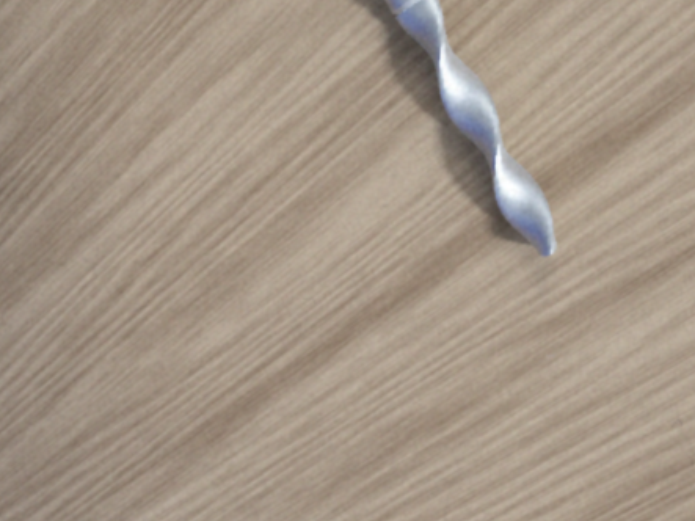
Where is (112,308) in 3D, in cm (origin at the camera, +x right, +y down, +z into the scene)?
(-6.2, 1.3, 19.1)

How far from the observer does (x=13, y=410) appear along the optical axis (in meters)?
0.21

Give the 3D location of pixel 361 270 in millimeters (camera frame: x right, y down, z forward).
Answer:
(3, 2, 176)

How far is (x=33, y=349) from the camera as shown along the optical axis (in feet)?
0.66

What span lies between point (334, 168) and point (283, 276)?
30 mm

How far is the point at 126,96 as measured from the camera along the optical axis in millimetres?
174

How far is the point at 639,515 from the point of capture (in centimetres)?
18.0

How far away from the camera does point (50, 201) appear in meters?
0.19

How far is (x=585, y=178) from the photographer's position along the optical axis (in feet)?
0.53

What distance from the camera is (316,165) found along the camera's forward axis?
17.1 centimetres

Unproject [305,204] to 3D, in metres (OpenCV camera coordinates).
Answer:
(-0.010, -0.013, 0.174)

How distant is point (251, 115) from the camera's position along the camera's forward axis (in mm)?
170

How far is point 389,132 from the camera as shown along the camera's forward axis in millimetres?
165

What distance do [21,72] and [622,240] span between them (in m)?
0.15
